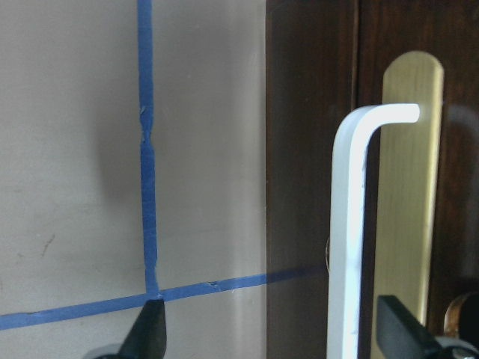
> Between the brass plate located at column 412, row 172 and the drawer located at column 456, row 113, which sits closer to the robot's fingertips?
The brass plate
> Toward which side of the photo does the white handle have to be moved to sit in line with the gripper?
Left
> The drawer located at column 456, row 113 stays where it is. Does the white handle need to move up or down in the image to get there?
Up
